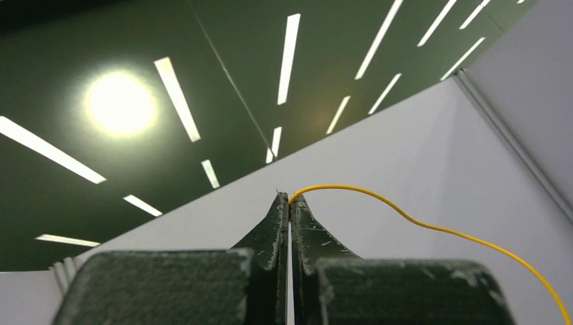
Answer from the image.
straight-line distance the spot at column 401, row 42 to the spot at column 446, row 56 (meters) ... 0.84
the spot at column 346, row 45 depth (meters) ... 2.44
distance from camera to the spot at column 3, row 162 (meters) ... 1.64
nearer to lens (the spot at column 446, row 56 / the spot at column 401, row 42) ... spot at column 401, row 42
